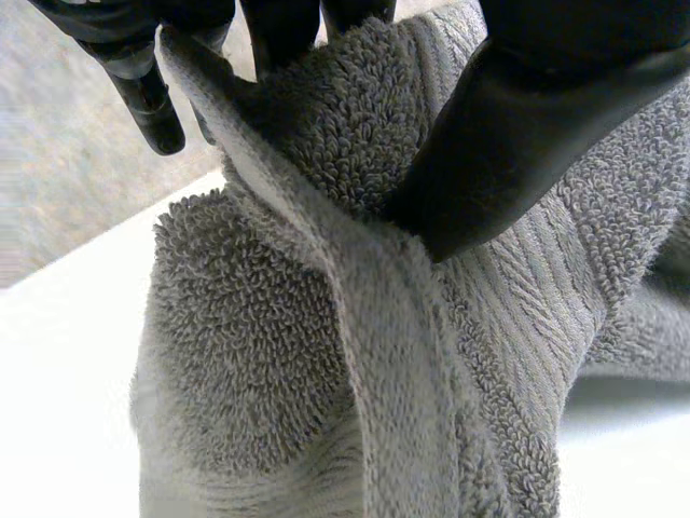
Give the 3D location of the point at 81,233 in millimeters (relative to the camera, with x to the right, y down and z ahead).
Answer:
(-356, -39, 565)

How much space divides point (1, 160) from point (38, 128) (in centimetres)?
5.5

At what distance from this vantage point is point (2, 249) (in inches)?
20.58

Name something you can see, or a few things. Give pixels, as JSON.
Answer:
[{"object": "towel", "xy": [356, 325]}]

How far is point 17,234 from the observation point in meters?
0.526

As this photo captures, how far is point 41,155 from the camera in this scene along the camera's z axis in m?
0.513

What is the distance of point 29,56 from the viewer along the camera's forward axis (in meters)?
0.477

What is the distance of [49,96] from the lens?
49.8cm

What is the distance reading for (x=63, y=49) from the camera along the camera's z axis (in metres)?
0.490

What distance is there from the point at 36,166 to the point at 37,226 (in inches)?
2.96

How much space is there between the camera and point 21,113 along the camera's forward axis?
0.489 meters

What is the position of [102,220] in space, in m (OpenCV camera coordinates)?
(-0.332, -0.057, 0.575)

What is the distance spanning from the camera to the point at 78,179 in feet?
1.780
